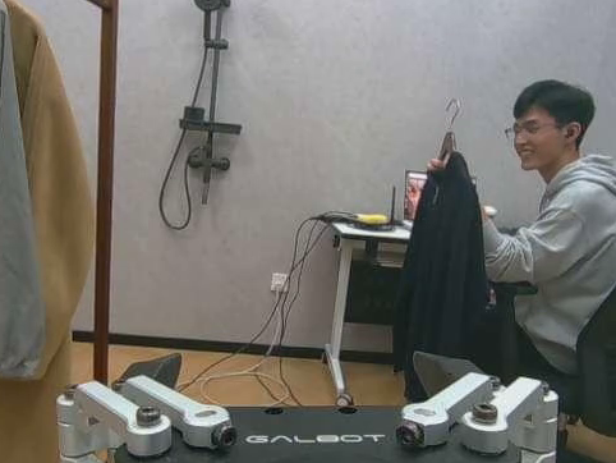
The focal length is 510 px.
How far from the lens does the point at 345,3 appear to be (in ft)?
7.690

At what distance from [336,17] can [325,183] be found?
761 millimetres

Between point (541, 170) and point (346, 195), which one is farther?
point (346, 195)

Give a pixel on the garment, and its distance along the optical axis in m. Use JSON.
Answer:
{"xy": [442, 266], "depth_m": 1.295}

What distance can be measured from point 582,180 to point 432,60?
3.835 feet

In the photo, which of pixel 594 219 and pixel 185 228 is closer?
pixel 594 219

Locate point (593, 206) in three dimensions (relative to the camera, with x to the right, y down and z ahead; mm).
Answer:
(777, -67, 1426)

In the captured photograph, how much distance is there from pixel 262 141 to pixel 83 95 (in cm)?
85.3

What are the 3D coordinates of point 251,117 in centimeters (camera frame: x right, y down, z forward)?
(-27.0, -53.6, 237.3)

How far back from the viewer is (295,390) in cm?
221.4

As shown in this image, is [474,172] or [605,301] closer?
[605,301]

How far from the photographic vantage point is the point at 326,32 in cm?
235.4

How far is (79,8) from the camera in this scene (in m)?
2.204

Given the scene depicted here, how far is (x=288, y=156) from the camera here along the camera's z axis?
242.0 centimetres

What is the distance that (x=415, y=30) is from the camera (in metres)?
2.397

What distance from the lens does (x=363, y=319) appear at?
235.0cm

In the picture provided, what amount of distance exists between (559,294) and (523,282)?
0.107 meters

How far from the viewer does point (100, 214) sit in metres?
1.552
